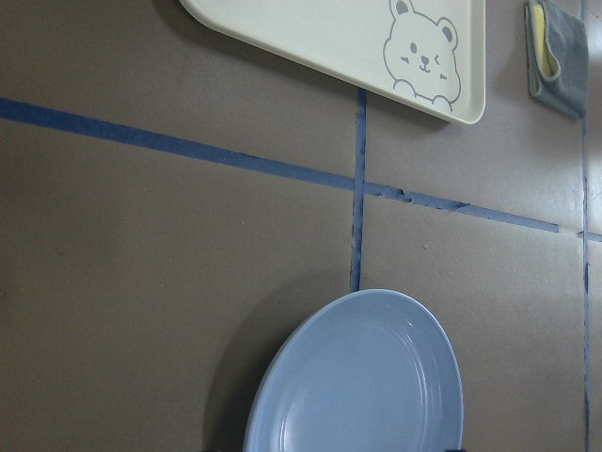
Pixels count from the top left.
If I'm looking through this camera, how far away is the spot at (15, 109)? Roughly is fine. 0.21 m
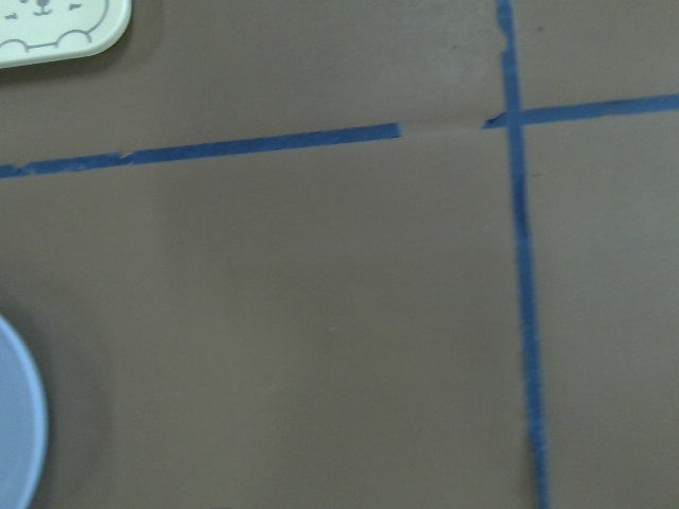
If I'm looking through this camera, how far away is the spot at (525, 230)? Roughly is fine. 0.31 m
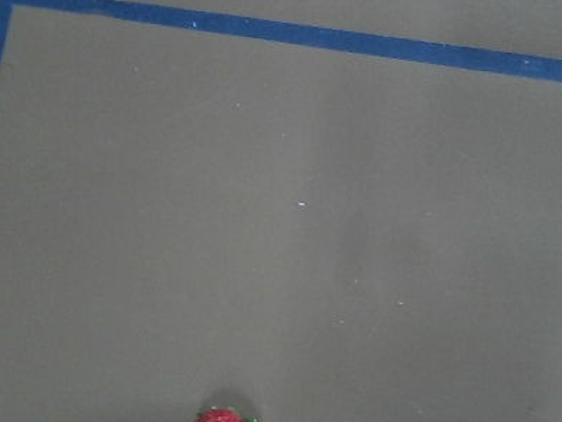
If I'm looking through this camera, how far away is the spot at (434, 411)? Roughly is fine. 0.29 m
